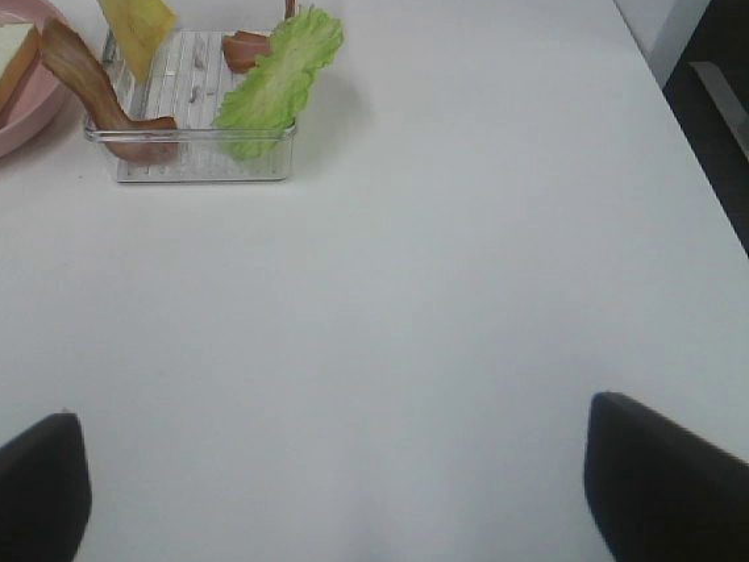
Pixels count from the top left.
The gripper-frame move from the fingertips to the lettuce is 0.6 centimeters left, 6.2 centimeters up and 35.8 centimeters forward.
